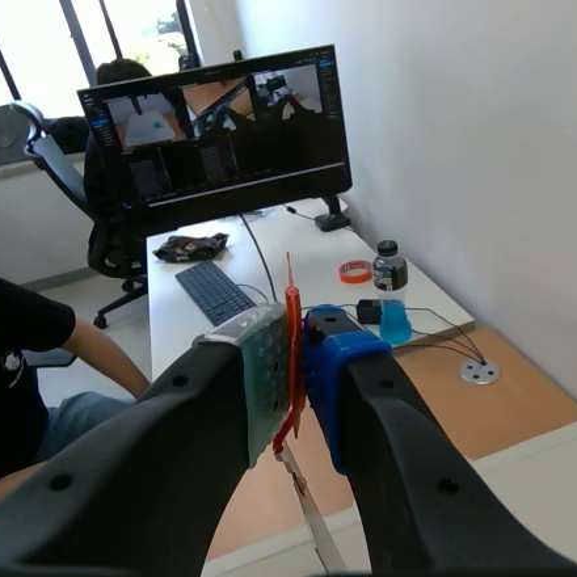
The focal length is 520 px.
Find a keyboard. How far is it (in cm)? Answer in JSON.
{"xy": [207, 285], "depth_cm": 141.4}
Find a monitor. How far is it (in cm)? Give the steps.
Position in the image: (207, 143)
Edge pixels: (105, 163), (342, 121)
Apparent size = sqrt((342 - 105)**2 + (163 - 121)**2) = 241 px
Physical size ~ 60.5 cm
Distance from the camera = focal length * physical size / apparent size = 520 * 60.5 / 241 = 130.5 cm
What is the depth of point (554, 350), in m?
0.940
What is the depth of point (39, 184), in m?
2.964
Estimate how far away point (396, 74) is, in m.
1.199
